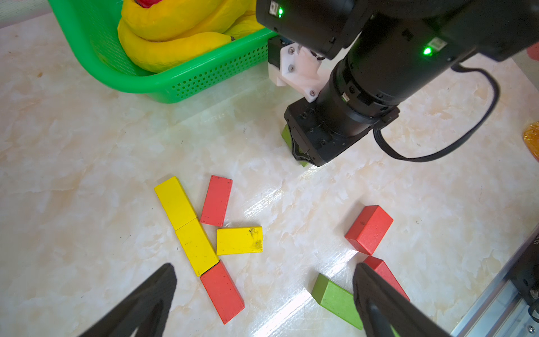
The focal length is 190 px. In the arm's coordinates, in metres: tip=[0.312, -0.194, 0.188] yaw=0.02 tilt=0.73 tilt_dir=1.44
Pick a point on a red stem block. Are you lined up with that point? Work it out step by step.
Red stem block: at (214, 211)
Going straight down, the gripper lands at: (249, 238)
Error right in the image ~ -0.047 m
Error up in the image ~ 0.033 m
Image right, in the arm's axes = (cos(yaw), sin(yaw)) = (cos(0.02), sin(0.02)) = (1.000, 0.020)
Image up, in the arm's axes = (-sin(yaw), cos(yaw)) = (-0.020, 1.000)
Move = error right * image right + error up * image up = -0.047 * (1.000, 0.020) + 0.033 * (-0.020, 1.000) = (-0.048, 0.032) m
Target = tip + move = (0.312, -0.194) + (-0.048, 0.032) = (0.264, -0.162) m
Distance to move = sqrt((-0.048)**2 + 0.032**2) = 0.058 m
Lined up (within 0.02 m)? 0.058 >= 0.02, so no
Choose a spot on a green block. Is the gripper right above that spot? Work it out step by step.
Green block: at (330, 295)
Going straight down, the gripper lands at: (249, 238)
Error right in the image ~ 0.101 m
Error up in the image ~ -0.063 m
Image right, in the arm's axes = (cos(yaw), sin(yaw)) = (cos(0.02), sin(0.02)) = (1.000, 0.020)
Image up, in the arm's axes = (-sin(yaw), cos(yaw)) = (-0.020, 1.000)
Move = error right * image right + error up * image up = 0.101 * (1.000, 0.020) + (-0.063) * (-0.020, 1.000) = (0.102, -0.061) m
Target = tip + move = (0.312, -0.194) + (0.102, -0.061) = (0.414, -0.255) m
Distance to move = sqrt(0.102**2 + (-0.061)**2) = 0.119 m
Lined up (within 0.02 m)? 0.119 >= 0.02, so no
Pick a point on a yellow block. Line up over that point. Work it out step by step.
Yellow block: at (236, 240)
Going straight down, the gripper lands at: (249, 238)
Error right in the image ~ -0.016 m
Error up in the image ~ -0.003 m
Image right, in the arm's axes = (cos(yaw), sin(yaw)) = (cos(0.02), sin(0.02)) = (1.000, 0.020)
Image up, in the arm's axes = (-sin(yaw), cos(yaw)) = (-0.020, 1.000)
Move = error right * image right + error up * image up = -0.016 * (1.000, 0.020) + (-0.003) * (-0.020, 1.000) = (-0.016, -0.003) m
Target = tip + move = (0.312, -0.194) + (-0.016, -0.003) = (0.296, -0.197) m
Distance to move = sqrt((-0.016)**2 + (-0.003)**2) = 0.016 m
Lined up before moving (within 0.02 m)? 0.016 < 0.02, so yes
